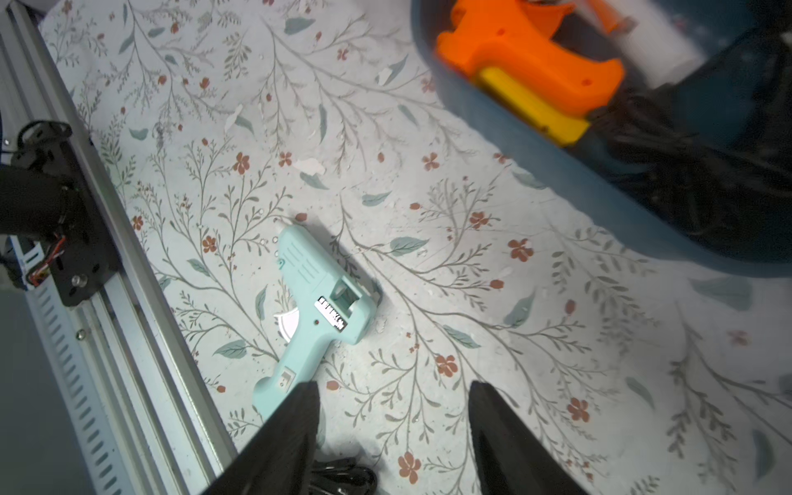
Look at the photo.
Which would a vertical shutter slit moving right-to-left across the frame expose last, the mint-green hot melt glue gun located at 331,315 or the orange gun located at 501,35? The mint-green hot melt glue gun.
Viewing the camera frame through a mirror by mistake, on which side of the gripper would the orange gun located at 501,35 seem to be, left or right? Left.
